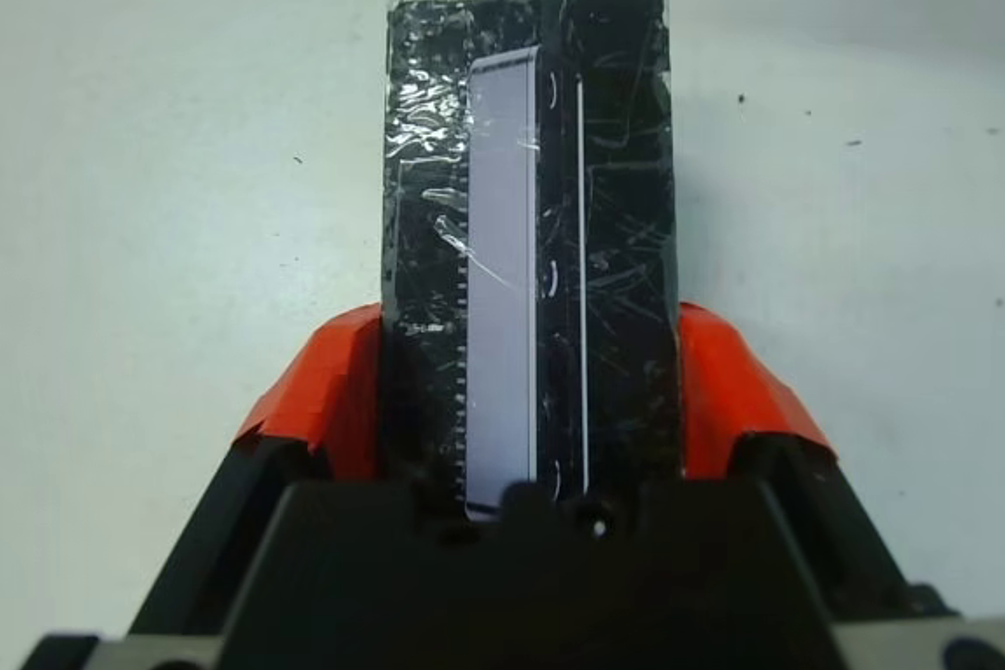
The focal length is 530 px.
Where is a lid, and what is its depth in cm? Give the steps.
Position in the image: (530, 242)
Endpoints: (383, 258), (673, 248)
Apparent size = sqrt((673 - 383)**2 + (258 - 248)**2) = 290 px
Physical size ~ 6.1 cm
Distance from the camera = focal length * physical size / apparent size = 530 * 6.1 / 290 = 11.1 cm
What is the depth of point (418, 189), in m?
0.114
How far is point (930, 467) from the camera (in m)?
0.115
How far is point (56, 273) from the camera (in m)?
0.146
